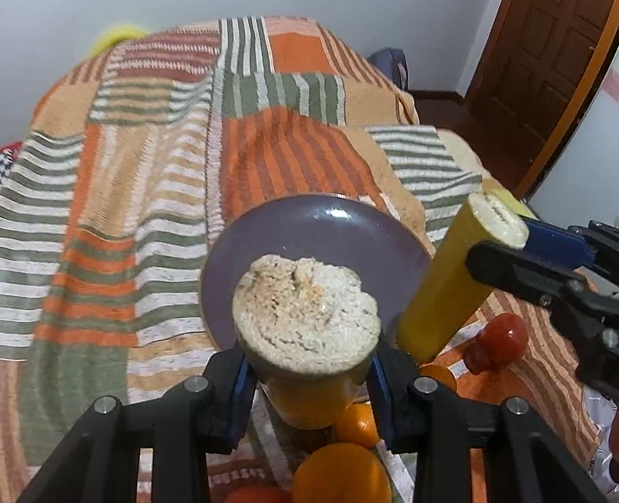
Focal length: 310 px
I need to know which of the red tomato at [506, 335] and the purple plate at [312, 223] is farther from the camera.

The purple plate

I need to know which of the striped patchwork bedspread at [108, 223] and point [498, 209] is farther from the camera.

The striped patchwork bedspread at [108, 223]

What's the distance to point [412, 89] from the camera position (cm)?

175.9 cm

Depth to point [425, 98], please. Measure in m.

1.858 m

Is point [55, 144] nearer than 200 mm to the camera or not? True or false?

False

